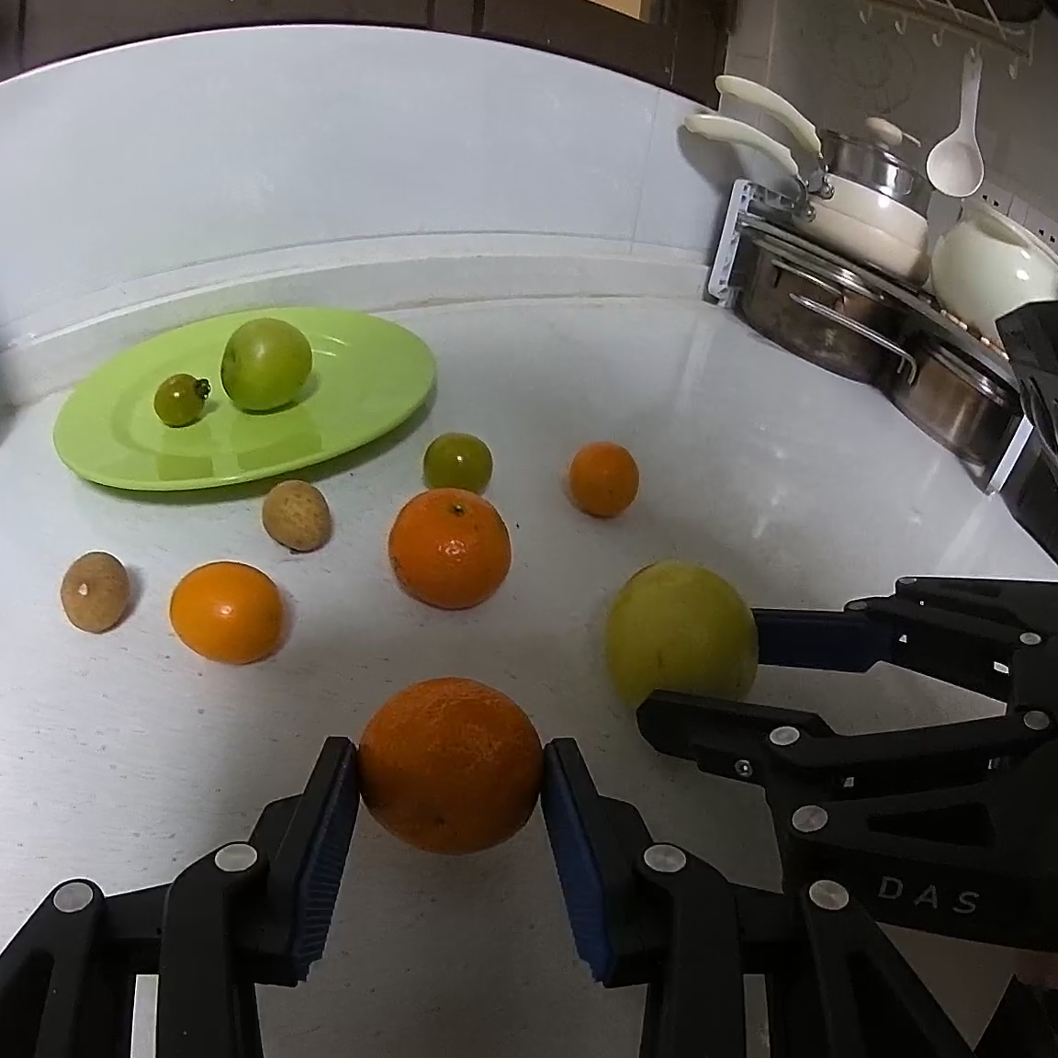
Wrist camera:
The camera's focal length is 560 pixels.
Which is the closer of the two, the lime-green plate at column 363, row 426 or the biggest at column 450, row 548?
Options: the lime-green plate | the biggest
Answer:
the biggest
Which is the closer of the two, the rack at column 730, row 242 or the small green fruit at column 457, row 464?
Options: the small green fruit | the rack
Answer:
the small green fruit
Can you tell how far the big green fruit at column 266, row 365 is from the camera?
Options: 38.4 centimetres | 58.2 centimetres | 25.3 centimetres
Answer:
25.3 centimetres
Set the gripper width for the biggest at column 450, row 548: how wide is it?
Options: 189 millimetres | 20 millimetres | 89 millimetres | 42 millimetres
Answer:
42 millimetres
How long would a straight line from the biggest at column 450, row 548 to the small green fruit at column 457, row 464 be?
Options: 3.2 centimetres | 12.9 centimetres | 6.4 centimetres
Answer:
6.4 centimetres
